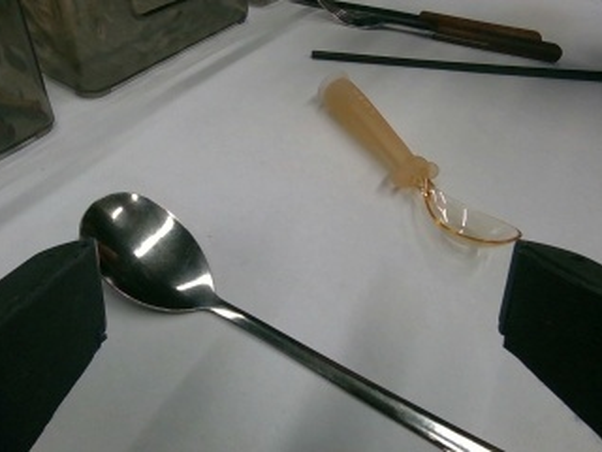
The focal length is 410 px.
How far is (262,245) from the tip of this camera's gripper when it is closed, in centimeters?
5.3

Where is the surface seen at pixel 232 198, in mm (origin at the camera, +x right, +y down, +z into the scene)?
(-31, -12, 178)

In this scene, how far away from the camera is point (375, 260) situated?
17.1 centimetres

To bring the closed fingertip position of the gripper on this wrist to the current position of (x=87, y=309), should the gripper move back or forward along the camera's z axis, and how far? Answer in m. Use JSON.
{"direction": "back", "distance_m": 0.041}

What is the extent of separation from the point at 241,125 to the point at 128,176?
0.067m

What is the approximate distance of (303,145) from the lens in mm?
212

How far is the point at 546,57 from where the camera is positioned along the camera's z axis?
32.8cm

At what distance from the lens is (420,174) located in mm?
201

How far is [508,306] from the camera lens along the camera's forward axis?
0.084m

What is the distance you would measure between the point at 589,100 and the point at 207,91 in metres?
0.265

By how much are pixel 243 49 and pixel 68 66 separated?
0.112 metres

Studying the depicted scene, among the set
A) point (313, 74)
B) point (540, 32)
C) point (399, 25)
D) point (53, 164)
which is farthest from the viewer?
point (540, 32)

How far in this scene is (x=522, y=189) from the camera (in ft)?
0.728

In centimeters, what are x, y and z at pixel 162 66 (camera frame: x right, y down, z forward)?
(-8.2, -9.4, 23.5)

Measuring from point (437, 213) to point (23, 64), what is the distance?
19.0 centimetres

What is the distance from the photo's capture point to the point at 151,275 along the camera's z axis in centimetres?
13.5

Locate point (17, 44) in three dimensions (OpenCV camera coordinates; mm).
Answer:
(-112, -72, 151)

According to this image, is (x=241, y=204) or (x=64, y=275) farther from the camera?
(x=241, y=204)

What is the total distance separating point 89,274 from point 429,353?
11.9 centimetres

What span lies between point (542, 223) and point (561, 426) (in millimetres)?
100

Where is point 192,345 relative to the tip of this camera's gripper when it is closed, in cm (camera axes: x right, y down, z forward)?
(-3.5, 3.2, 1.8)

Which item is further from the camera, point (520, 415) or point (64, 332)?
point (520, 415)

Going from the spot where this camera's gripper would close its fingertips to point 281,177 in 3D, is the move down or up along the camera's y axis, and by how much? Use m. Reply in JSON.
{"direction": "up", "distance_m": 0.030}

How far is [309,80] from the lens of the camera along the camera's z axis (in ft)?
0.842

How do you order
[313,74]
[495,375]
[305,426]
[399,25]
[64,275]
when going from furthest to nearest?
1. [399,25]
2. [313,74]
3. [495,375]
4. [305,426]
5. [64,275]

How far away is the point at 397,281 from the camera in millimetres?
167

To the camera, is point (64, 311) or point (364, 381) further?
point (364, 381)
